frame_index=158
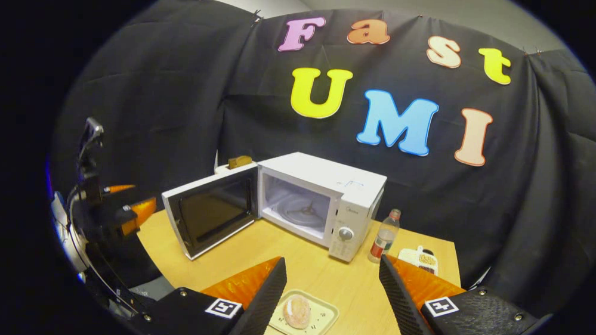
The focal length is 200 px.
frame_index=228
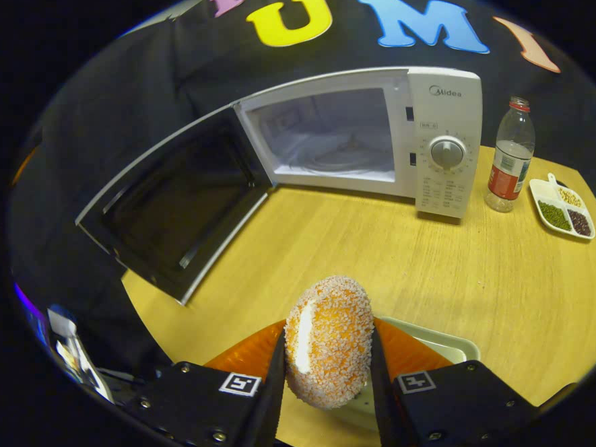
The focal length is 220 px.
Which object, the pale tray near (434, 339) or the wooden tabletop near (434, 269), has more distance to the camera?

The wooden tabletop.

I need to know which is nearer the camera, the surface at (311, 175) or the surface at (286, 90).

The surface at (286, 90).

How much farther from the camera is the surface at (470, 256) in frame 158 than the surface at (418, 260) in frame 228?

322 mm.

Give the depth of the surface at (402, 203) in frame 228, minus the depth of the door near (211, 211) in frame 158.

-161 mm.

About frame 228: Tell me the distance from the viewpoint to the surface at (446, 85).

~136 mm.

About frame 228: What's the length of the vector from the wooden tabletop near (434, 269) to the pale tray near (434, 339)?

~107 mm.

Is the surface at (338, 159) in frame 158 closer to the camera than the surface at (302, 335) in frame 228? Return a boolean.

False

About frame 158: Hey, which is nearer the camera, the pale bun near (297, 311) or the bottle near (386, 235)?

The pale bun.

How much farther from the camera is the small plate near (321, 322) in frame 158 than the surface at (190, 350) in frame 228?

46 mm.

